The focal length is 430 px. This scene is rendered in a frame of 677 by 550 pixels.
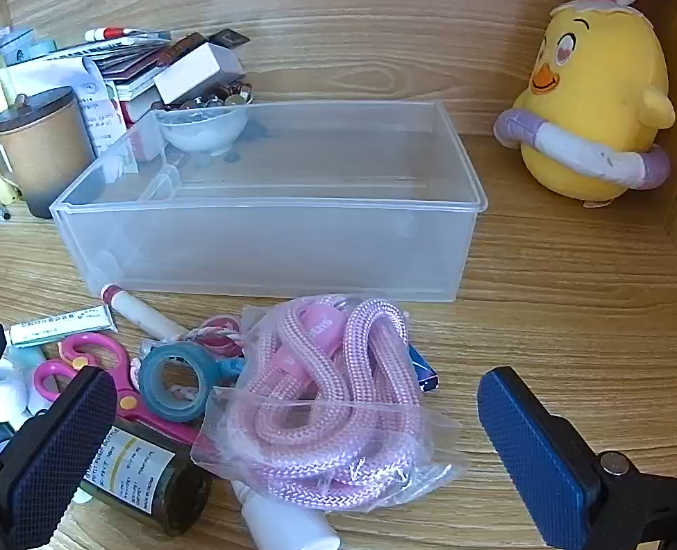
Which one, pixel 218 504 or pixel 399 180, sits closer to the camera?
pixel 218 504

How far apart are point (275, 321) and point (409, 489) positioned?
10.6cm

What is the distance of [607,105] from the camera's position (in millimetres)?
253

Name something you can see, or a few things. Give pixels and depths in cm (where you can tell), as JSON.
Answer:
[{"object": "dark bottle", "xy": [148, 478], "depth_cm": 13.8}, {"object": "bin", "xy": [276, 201], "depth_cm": 21.9}, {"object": "bagged pink cord", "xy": [332, 409]}]

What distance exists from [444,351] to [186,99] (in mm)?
354

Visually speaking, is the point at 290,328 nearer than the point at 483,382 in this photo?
No

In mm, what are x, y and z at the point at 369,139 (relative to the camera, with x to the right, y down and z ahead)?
(28, -113, 349)

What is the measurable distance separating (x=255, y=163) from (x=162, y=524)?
309 millimetres

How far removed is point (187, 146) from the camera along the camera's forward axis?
364 millimetres

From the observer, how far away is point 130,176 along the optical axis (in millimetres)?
312

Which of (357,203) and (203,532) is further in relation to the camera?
(357,203)

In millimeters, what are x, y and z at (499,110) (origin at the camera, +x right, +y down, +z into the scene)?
(180, -176, 422)

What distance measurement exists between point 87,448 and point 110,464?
75 mm

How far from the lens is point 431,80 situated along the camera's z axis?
0.415 meters

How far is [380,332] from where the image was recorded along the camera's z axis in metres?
0.196

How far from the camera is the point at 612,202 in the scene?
340 mm

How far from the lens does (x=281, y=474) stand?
13.5cm

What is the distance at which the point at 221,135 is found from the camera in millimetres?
354
